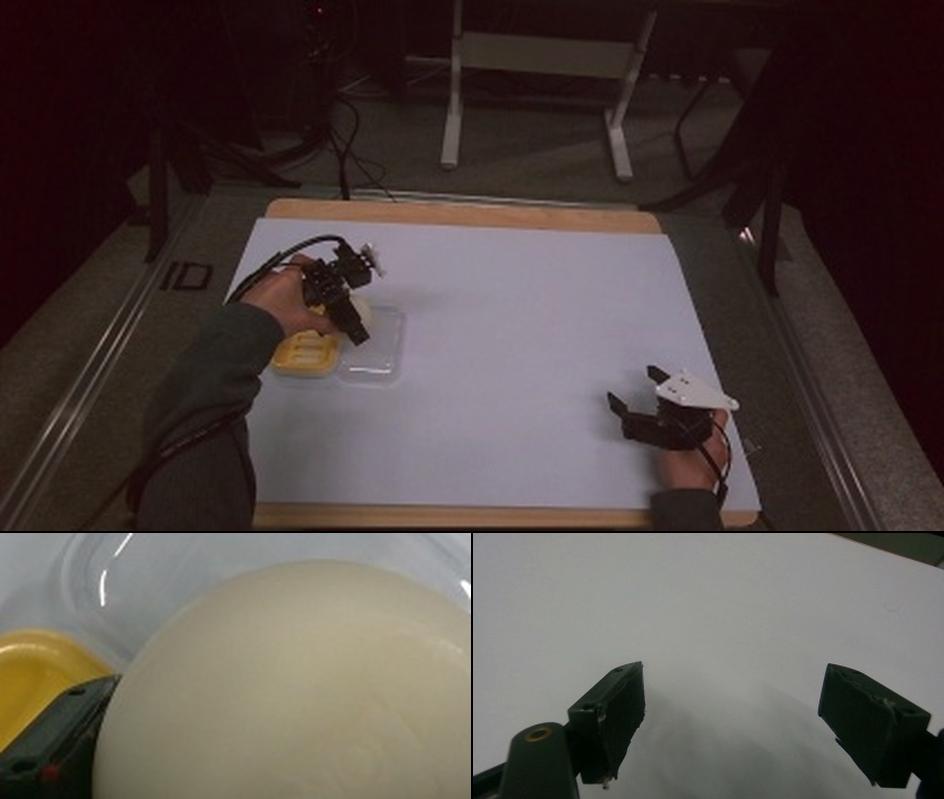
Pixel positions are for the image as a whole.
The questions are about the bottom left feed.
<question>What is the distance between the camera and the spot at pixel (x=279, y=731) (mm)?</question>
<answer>69 mm</answer>
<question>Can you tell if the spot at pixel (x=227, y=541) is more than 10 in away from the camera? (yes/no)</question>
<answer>No</answer>
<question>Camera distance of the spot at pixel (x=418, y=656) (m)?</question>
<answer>0.07 m</answer>
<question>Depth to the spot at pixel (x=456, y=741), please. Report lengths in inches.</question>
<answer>3 in</answer>
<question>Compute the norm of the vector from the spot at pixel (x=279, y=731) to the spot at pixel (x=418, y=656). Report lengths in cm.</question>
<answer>2 cm</answer>
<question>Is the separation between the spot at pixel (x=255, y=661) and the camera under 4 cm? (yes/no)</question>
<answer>No</answer>
